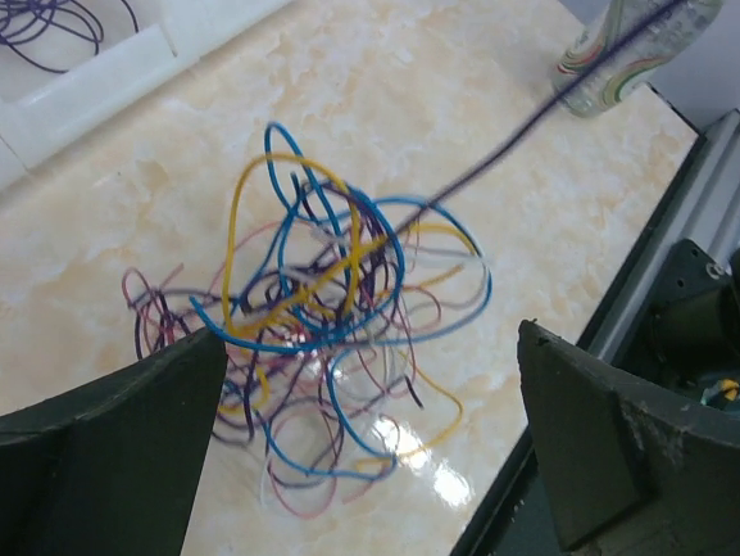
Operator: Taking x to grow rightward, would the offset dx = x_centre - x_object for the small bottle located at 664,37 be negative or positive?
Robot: negative
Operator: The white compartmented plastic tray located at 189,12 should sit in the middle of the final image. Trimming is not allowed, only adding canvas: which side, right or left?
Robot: left
